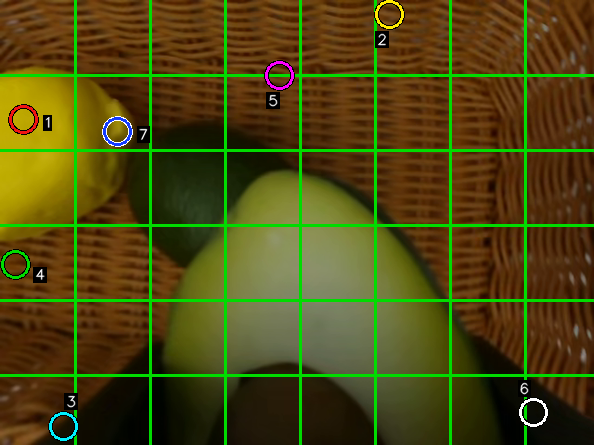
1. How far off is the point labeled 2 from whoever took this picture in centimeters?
25.5 centimeters
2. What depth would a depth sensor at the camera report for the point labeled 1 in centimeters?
22.4 centimeters
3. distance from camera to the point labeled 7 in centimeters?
24.4 centimeters
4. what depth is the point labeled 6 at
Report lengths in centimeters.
10.0 centimeters
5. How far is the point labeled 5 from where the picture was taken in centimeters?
27.9 centimeters
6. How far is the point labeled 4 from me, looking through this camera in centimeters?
27.1 centimeters
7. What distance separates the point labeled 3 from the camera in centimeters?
9.2 centimeters
